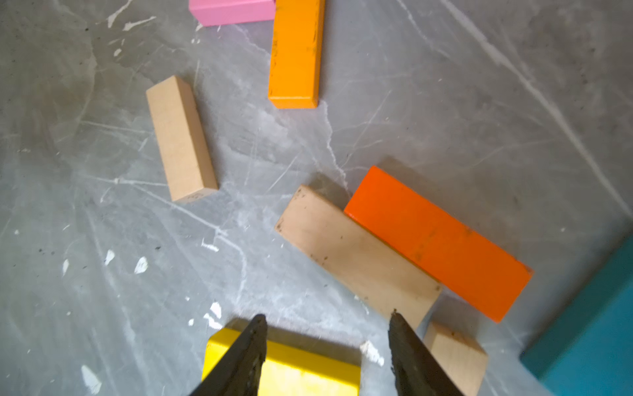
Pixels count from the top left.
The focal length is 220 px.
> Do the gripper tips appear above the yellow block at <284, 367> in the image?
yes
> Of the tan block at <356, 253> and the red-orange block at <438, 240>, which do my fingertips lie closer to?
the tan block
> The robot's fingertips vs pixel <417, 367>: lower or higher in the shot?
higher
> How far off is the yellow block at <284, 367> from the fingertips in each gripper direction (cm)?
left 2.2 cm, down 4.1 cm, forward 0.7 cm
